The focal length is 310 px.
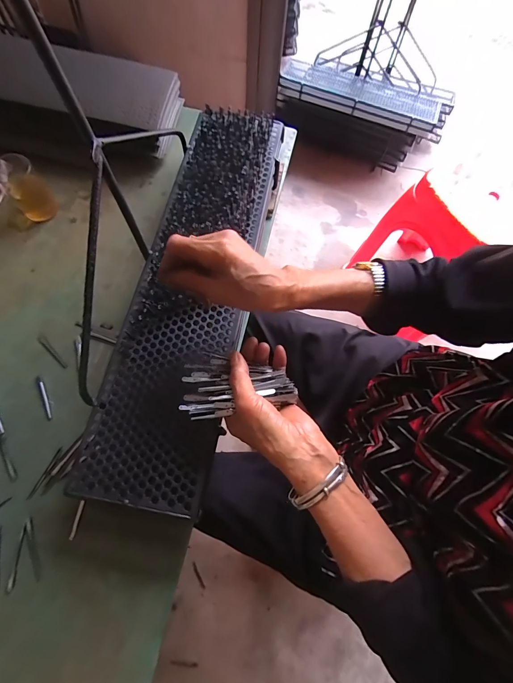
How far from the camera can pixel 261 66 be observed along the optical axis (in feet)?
4.563

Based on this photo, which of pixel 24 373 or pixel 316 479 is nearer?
pixel 316 479

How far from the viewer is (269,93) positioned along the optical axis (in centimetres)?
156.0

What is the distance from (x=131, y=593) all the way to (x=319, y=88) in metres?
1.636

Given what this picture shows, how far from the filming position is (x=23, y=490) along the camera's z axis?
0.381 meters

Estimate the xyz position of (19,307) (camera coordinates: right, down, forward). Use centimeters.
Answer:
(-35.8, -5.1, 47.4)

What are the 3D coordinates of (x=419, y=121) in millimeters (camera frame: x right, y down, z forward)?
(650, -878, 1255)

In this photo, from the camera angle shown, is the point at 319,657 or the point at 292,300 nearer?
the point at 292,300

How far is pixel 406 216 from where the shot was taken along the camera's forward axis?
875 millimetres

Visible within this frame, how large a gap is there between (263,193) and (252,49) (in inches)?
51.69

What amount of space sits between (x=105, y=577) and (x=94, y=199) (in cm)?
40.7

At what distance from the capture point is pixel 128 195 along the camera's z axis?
1.821ft

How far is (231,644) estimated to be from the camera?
79.0 centimetres

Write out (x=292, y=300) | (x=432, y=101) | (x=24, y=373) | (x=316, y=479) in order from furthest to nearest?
(x=432, y=101) → (x=24, y=373) → (x=292, y=300) → (x=316, y=479)

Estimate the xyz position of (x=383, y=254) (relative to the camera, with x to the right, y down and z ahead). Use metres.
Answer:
(0.552, -0.379, 1.370)

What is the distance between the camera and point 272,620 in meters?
0.826

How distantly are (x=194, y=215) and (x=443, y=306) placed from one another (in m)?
0.332

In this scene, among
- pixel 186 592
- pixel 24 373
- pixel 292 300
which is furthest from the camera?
pixel 186 592

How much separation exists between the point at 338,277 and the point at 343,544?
0.258 meters

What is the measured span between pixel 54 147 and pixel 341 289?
0.565m

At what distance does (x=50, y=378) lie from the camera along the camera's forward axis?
0.433 metres

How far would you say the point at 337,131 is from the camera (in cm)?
132.9
